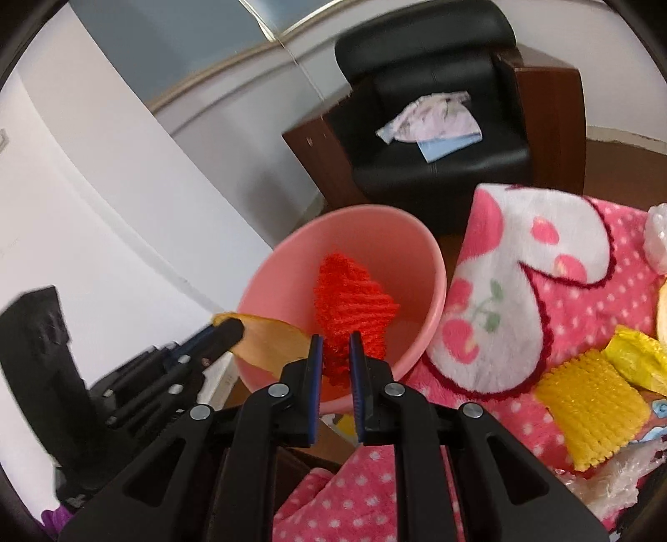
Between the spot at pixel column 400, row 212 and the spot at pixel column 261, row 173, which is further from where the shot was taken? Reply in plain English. The spot at pixel column 261, row 173 lies farther out.
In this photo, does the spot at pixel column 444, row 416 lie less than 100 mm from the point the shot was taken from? Yes.
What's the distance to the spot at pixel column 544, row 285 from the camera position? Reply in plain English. The spot at pixel column 544, row 285 sits about 155 mm away.
